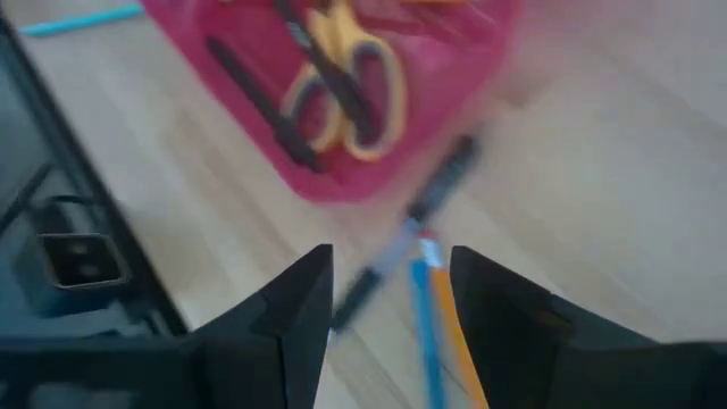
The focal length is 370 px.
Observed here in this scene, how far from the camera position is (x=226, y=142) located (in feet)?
0.833

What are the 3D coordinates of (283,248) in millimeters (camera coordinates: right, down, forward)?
(-49, 26, 228)

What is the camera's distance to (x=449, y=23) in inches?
7.94

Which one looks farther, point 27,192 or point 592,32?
point 27,192

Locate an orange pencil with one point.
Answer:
(456, 324)

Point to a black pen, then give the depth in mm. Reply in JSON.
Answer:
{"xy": [441, 181], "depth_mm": 194}

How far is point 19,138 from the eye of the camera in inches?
12.76

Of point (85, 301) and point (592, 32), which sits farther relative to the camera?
point (85, 301)

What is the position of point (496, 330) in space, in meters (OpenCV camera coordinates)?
(0.029, 0.027, 0.080)

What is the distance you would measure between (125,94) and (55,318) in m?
0.175

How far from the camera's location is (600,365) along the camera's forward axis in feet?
0.167

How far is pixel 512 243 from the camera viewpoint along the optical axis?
18.1 cm

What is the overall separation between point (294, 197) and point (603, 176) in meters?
0.165

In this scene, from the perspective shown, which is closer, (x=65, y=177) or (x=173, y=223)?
(x=173, y=223)

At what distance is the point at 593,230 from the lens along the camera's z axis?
0.554ft

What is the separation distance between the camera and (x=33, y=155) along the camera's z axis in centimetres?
31.5

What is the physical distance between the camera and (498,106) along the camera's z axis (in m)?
0.190

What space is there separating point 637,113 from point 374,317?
162mm

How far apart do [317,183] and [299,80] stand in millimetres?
73
